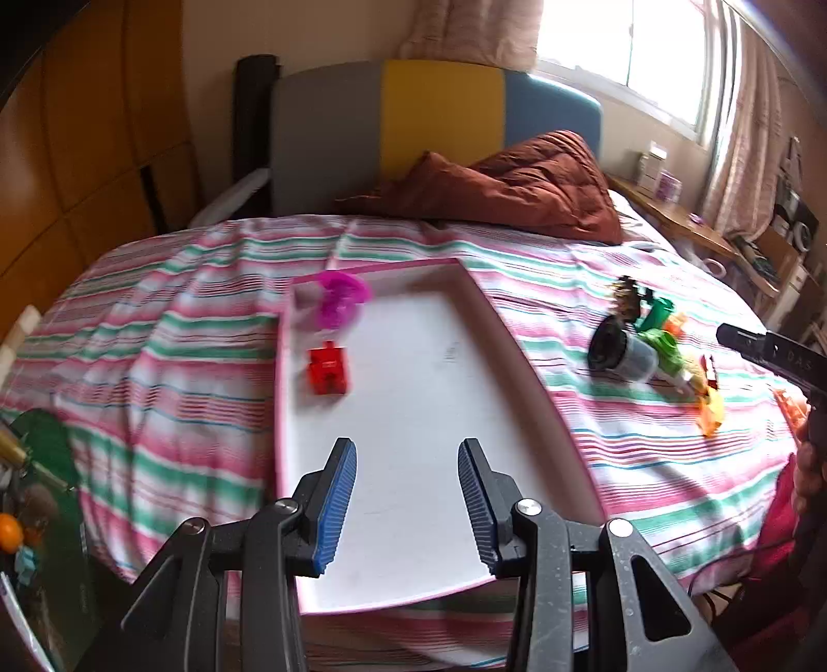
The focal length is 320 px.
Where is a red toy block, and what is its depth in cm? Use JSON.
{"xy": [327, 370], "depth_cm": 24.2}
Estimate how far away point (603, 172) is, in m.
1.018
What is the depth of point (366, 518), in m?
0.183
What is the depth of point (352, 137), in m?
0.799
